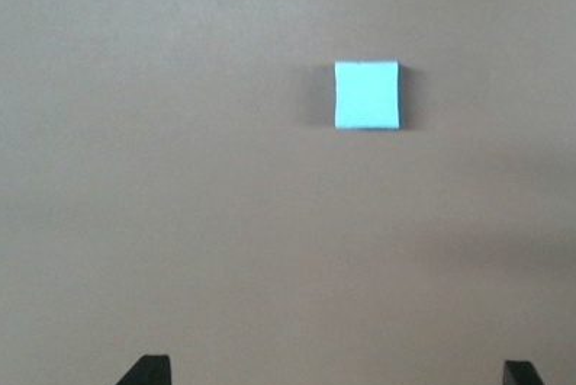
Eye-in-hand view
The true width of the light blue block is 6 centimetres.
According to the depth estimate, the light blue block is 53 centimetres from the camera.
